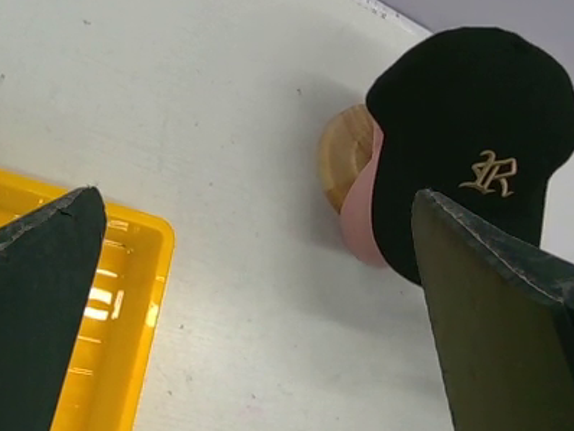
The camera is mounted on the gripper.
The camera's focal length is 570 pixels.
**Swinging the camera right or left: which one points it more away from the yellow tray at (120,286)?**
Right

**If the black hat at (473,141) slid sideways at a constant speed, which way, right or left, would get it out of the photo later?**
Left

